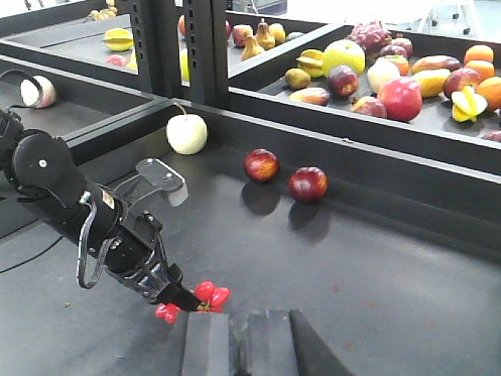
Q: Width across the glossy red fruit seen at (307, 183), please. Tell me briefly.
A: Roughly 60 mm.
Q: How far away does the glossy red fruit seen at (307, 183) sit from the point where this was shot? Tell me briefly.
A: 801 mm, roughly.
